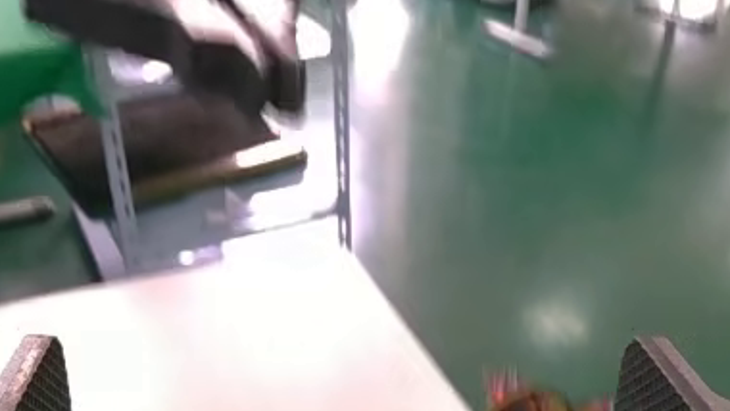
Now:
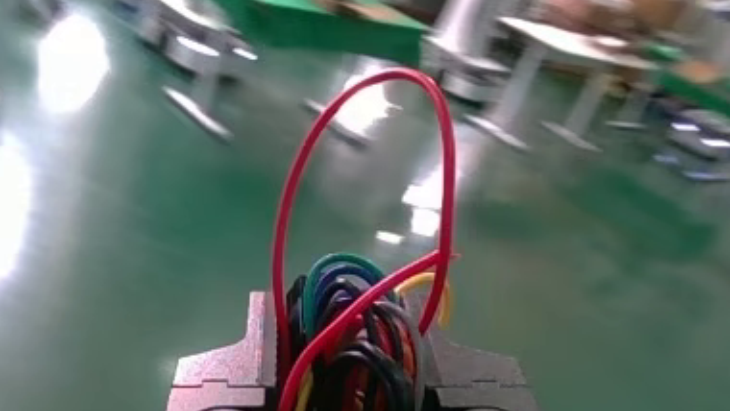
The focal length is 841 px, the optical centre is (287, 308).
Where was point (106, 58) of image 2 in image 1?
[411, 14]
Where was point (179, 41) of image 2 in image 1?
out of view
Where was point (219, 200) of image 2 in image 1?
[559, 119]
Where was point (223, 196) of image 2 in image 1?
[563, 115]
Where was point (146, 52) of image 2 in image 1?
out of view
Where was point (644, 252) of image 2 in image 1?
out of view
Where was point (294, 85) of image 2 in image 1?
out of view
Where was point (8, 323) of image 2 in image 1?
[378, 270]
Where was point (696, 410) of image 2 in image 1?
out of view
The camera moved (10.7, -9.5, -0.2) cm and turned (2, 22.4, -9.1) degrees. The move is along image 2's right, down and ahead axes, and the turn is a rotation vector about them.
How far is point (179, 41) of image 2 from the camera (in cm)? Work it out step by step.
In image 1: out of view, so can't triangulate
Estimated depth ≈ 467.2 cm
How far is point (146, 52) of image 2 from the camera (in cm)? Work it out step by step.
In image 1: out of view, so can't triangulate
Estimated depth ≈ 465.6 cm
